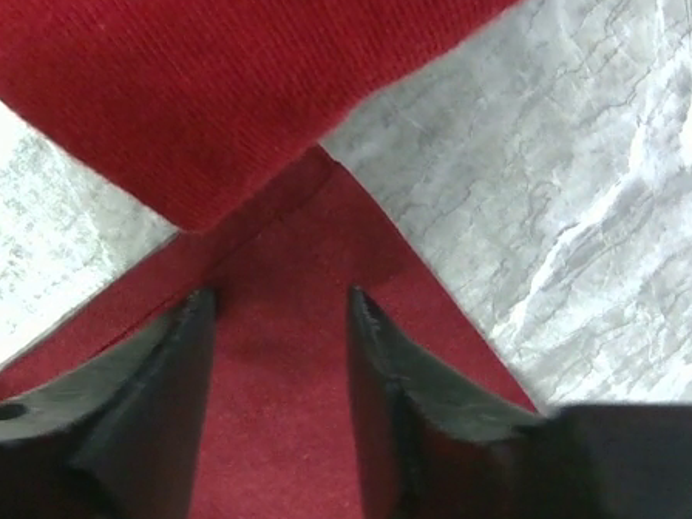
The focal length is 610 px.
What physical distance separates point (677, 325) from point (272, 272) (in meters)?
0.128

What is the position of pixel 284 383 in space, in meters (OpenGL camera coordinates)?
(-0.017, -0.035, -0.171)

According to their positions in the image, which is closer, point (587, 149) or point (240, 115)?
point (240, 115)

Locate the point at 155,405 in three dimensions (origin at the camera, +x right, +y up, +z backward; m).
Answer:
(-0.028, -0.022, -0.090)

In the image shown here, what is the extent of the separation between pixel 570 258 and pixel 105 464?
0.461ft

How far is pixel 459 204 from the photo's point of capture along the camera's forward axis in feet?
0.520

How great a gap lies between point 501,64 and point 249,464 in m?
0.130

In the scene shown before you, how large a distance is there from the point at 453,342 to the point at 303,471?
2.38 inches

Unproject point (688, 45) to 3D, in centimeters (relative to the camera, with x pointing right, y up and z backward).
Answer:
(8.5, 5.3, -15.3)

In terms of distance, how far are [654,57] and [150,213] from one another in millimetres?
129

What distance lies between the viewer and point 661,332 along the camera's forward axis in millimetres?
194

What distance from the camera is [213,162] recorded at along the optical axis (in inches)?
2.57

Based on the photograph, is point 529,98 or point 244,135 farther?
point 529,98

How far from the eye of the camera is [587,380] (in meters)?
0.196

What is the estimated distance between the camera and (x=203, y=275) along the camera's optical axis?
0.150 meters

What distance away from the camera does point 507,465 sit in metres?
0.043

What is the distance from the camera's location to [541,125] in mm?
154

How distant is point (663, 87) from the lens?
0.157 m

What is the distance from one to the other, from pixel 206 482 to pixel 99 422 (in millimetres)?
119

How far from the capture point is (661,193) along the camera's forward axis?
0.562ft
